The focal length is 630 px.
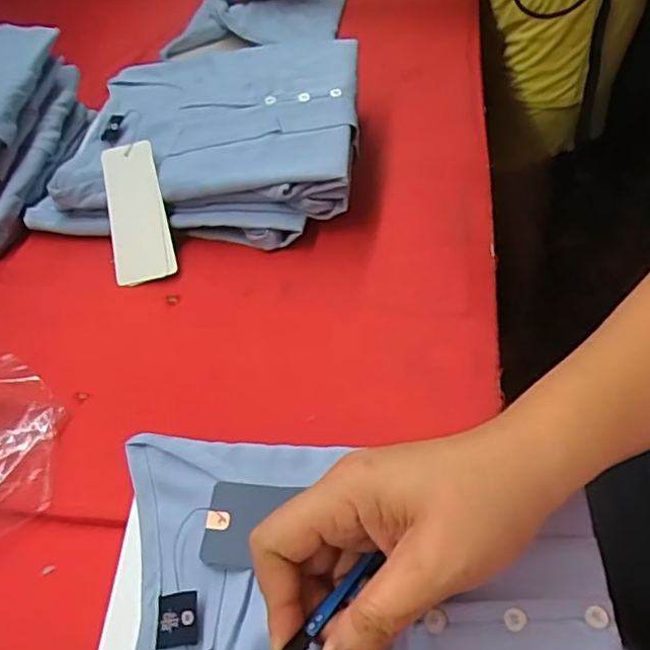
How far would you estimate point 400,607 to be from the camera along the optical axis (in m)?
0.25

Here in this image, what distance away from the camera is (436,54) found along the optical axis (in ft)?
3.37

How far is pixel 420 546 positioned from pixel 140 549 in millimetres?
174

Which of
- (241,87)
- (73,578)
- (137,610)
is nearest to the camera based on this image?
(137,610)

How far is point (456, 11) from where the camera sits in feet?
3.26

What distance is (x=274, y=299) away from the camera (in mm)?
501

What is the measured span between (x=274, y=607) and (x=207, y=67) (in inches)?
20.69

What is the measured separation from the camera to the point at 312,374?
0.46 meters

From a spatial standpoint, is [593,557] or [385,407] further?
[385,407]

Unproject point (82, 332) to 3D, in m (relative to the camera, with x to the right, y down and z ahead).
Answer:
(-0.187, 0.006, 0.485)

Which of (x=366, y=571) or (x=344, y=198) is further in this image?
(x=344, y=198)

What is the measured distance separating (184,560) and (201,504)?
31 millimetres

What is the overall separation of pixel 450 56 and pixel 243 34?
405mm

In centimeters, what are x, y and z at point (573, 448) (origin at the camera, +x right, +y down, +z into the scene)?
(11.0, 5.5, 28.2)

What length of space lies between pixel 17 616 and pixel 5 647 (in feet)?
0.05

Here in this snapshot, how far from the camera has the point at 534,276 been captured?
1790mm

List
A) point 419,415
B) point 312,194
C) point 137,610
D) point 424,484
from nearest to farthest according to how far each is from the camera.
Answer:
point 424,484
point 137,610
point 419,415
point 312,194

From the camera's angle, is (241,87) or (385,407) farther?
(241,87)

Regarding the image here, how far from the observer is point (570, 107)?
1.02 metres

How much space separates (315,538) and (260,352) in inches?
8.76

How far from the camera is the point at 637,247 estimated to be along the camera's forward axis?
5.928 feet

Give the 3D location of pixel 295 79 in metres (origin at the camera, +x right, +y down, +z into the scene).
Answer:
(-0.028, -0.227, 0.581)

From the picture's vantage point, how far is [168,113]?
0.58m
